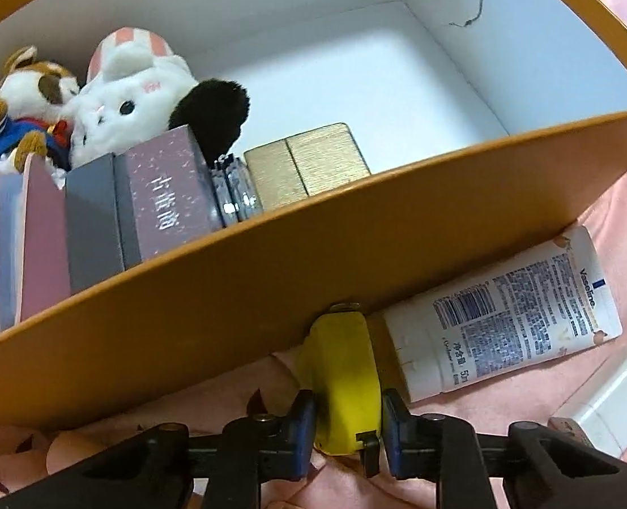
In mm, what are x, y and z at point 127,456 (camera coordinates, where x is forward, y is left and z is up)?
(80, 43, -44)

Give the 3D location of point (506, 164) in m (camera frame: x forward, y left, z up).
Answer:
(0.100, -0.049, 0.025)

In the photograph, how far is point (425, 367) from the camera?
0.167 metres

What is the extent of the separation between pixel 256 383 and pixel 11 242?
118mm

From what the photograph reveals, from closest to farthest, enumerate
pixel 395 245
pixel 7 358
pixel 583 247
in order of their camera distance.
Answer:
pixel 7 358
pixel 395 245
pixel 583 247

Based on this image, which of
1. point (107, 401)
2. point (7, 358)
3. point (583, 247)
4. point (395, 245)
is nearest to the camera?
point (7, 358)

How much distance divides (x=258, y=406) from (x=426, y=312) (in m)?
0.084

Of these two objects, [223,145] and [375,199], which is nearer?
[375,199]

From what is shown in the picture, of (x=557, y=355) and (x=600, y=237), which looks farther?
(x=600, y=237)

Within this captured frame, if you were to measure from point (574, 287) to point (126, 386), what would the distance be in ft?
0.661

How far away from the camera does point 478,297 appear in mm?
172

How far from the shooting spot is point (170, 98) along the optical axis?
0.173m

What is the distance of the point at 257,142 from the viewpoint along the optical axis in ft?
0.763

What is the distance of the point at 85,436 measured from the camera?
0.518 feet

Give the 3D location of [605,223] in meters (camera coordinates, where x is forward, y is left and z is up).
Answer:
(0.199, -0.165, 0.022)

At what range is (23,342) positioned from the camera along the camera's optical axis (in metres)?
0.084

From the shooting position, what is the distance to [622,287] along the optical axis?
0.176 metres

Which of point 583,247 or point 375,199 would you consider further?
point 583,247

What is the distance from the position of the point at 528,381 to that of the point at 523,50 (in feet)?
0.565

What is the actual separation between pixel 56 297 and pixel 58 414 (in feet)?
0.214

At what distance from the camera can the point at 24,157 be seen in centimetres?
14.4

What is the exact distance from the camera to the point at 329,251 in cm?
11.0

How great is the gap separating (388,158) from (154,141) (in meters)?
0.134
